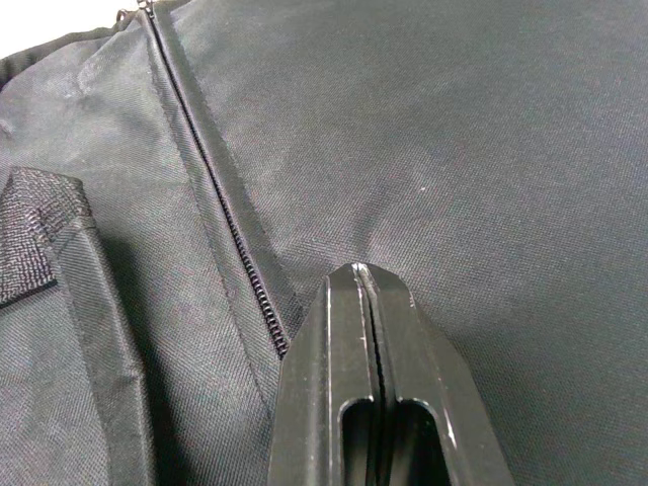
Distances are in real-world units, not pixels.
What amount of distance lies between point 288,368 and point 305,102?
0.10m

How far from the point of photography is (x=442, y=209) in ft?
0.35

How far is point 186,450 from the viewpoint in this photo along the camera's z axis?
0.289 ft

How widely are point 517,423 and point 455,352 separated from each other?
3.2cm

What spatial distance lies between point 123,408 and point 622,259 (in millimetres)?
122

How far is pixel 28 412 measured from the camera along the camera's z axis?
0.340ft

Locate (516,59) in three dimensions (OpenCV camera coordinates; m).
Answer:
(0.066, -0.061, 0.133)

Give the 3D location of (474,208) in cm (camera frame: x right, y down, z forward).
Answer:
(4.1, -0.9, 10.7)

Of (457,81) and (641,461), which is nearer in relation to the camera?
(641,461)

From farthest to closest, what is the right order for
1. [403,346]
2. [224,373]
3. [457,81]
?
[457,81]
[224,373]
[403,346]

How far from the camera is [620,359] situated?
8.5 cm

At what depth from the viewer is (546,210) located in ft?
0.34

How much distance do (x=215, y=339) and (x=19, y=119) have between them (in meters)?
0.17

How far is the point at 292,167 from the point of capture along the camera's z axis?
124mm

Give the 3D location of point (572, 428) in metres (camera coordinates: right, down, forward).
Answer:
(0.052, 0.039, 0.081)

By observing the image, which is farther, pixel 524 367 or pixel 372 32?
pixel 372 32

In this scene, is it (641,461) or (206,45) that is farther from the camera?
(206,45)

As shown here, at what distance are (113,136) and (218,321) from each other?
99mm

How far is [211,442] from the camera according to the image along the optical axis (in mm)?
88

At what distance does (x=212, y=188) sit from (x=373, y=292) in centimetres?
7.1

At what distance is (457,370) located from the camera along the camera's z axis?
0.06m

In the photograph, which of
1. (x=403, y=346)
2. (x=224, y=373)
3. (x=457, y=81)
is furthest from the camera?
(x=457, y=81)

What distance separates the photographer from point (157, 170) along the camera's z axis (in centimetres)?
13.8
